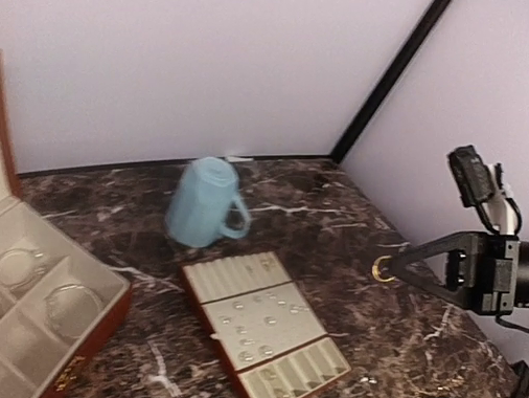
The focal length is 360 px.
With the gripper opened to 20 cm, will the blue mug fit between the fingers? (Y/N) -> Y
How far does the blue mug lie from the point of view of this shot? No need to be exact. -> 44 cm
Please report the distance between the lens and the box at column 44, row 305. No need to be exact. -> 32 cm
